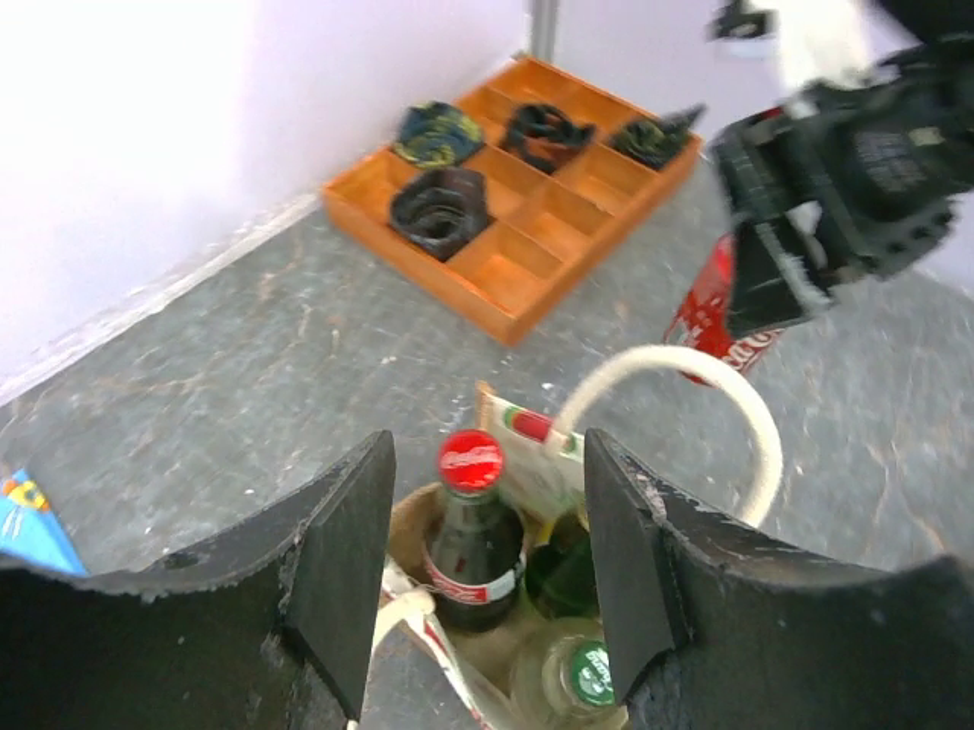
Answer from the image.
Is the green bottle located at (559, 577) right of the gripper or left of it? Right.
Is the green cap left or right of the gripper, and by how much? 1.7 inches right.
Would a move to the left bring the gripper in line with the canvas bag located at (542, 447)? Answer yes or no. No.
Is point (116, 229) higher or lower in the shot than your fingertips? Higher.
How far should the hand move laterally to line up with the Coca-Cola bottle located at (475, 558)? 0.3 inches left.
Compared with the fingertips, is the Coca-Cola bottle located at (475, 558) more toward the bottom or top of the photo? Bottom.
